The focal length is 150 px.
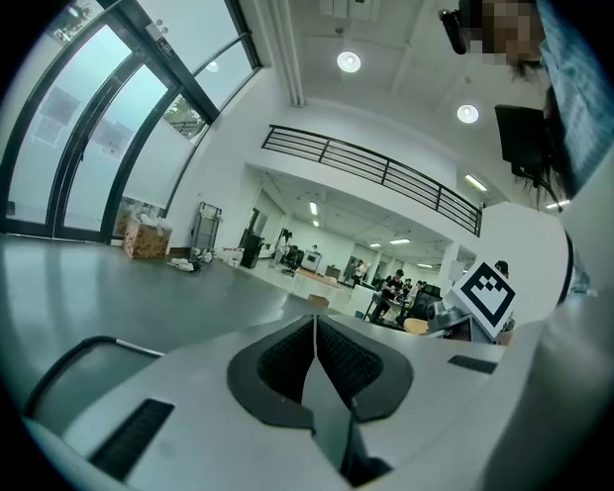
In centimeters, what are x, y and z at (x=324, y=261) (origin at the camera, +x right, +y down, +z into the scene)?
(71.8, 68.1, 615.7)

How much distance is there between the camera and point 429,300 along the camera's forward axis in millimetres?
2094

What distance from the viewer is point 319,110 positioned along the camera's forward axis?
323.7cm

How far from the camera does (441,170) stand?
2769 millimetres

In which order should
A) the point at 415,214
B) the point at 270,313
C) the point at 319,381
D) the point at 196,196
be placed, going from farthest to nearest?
the point at 415,214 → the point at 196,196 → the point at 270,313 → the point at 319,381

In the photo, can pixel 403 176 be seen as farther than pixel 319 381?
Yes

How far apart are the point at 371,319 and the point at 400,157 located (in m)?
3.746

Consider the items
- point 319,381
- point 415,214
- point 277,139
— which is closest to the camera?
point 319,381

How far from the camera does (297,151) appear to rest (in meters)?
3.165

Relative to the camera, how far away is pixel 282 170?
3.008 meters

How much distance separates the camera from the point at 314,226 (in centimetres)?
642.3

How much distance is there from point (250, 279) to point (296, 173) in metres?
2.362

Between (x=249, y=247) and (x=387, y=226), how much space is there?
14.187ft

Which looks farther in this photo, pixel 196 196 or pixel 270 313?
pixel 196 196

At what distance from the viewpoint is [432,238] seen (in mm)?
3460

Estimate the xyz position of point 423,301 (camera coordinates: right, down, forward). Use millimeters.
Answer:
(2024, 998, 2126)

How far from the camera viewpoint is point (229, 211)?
334.5 centimetres

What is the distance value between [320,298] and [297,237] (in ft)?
12.242

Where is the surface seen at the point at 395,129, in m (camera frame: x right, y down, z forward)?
(2.311, -3.087, 2.966)

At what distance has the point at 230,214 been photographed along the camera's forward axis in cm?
341.7

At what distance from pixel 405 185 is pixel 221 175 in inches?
156.69

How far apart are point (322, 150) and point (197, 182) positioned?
266.9cm
